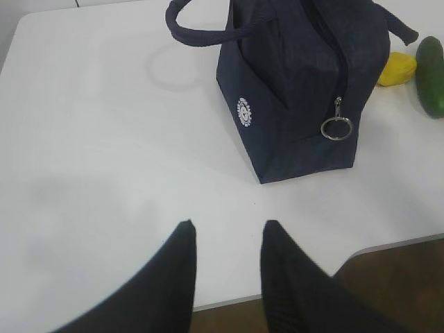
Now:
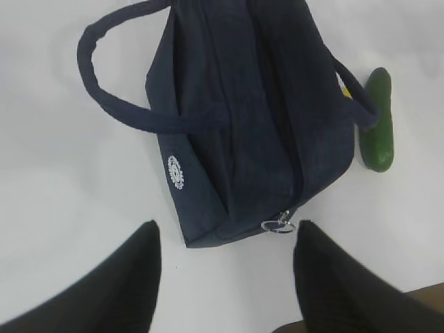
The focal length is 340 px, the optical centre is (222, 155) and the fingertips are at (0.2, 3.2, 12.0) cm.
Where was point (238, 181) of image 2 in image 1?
[288, 60]
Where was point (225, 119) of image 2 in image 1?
[271, 14]
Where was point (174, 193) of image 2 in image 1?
[244, 134]
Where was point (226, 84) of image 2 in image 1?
out of view
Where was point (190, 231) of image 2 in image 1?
[261, 164]
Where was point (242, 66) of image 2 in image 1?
out of view
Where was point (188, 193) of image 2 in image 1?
[255, 123]
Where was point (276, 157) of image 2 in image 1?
[319, 43]
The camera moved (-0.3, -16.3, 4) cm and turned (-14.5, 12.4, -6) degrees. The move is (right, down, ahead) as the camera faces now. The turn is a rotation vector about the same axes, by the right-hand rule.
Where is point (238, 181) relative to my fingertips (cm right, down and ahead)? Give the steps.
In image 1: (288, 60)
Lens distortion: small
With the camera's turn undone = (288, 60) rotated by (14.5, -12.4, 6) degrees = (232, -34)
Shift in y = -34 - 181 = -215 px
Pixels from centre = -34 - 155 = -189 px
Depth = (focal length × move down - pixels from centre × move ahead) / shift = (340 × (-16.3) - (-189) × 4) / (-215) = (-5542 - (-756)) / (-215) = -4786 / (-215) = 22.3 cm
Right of the camera = (x - centre x) × depth / focal length = (238 - 222) × 22.3 / 340 = 1.0 cm
Down from the camera = (y - centre y) × depth / focal length = (181 - 155) × 22.3 / 340 = 1.7 cm
From the fingertips = (right, down, depth) - fingertips = (1.0, 1.7, 22.3) - (0.2, 3.2, 12.0) = (0.8, -1.5, 10.3) cm
If I closed now, would that point be between the fingertips? no
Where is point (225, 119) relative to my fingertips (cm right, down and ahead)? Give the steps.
In image 1: (271, 14)
Lens distortion: small
With the camera's turn undone = (271, 14) rotated by (14.5, -12.4, 6) degrees = (220, -95)
Shift in y = -95 - 119 = -214 px
Pixels from centre = -95 - 155 = -250 px
Depth = (focal length × move down - pixels from centre × move ahead) / shift = (340 × (-16.3) - (-250) × 4) / (-214) = (-5542 - (-1000)) / (-214) = -4542 / (-214) = 21.2 cm
Right of the camera = (x - centre x) × depth / focal length = (225 - 222) × 21.2 / 340 = 0.2 cm
Down from the camera = (y - centre y) × depth / focal length = (119 - 155) × 21.2 / 340 = -2.2 cm
From the fingertips = (right, down, depth) - fingertips = (0.2, -2.2, 21.2) - (0.2, 3.2, 12.0) = (0.0, -5.4, 9.2) cm
If I closed now, would that point be between the fingertips? no
